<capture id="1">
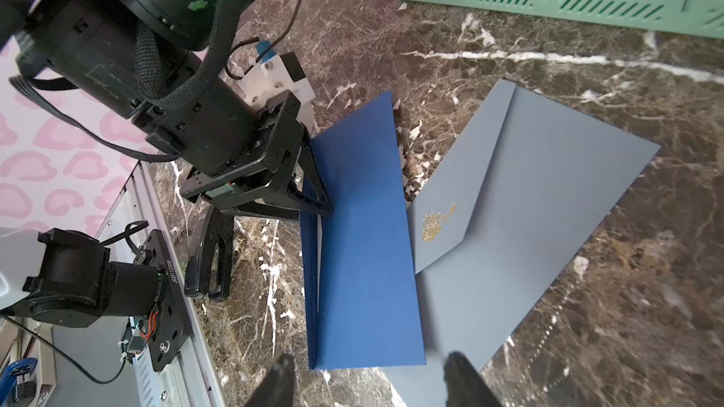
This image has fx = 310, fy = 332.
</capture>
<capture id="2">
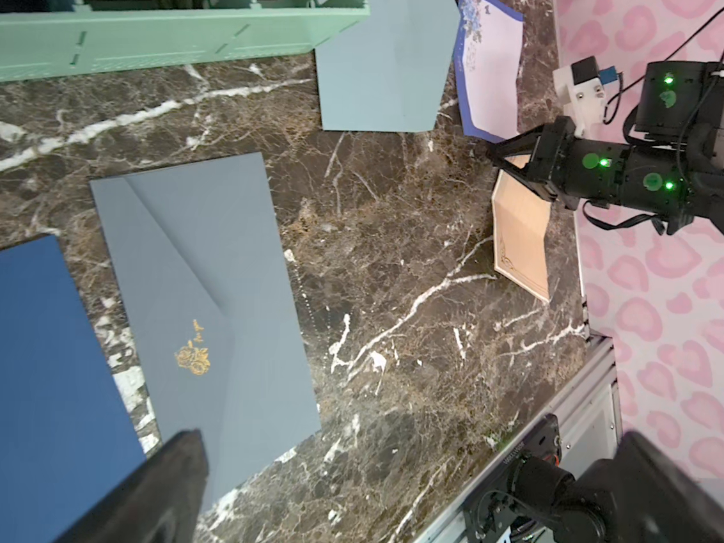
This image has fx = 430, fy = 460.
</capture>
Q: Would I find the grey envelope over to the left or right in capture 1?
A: right
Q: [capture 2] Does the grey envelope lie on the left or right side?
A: left
